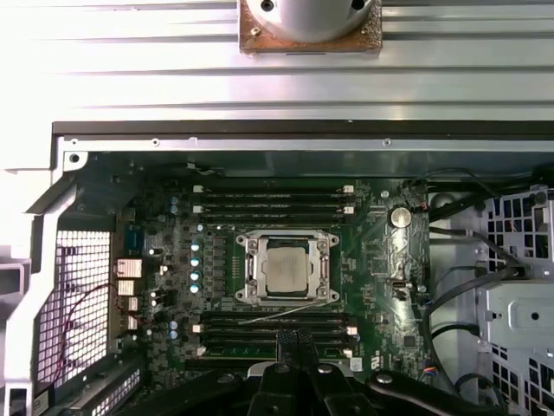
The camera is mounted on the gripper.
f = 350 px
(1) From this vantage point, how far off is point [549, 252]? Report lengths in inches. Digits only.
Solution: 10.6
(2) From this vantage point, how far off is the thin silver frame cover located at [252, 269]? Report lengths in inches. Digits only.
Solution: 13.5
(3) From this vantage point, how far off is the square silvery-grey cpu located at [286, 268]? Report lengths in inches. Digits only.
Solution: 13.3
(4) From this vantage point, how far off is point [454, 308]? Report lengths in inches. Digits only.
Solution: 13.9
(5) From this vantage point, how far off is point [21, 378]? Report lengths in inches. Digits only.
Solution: 7.8
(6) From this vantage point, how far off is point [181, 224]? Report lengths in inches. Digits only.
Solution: 13.8
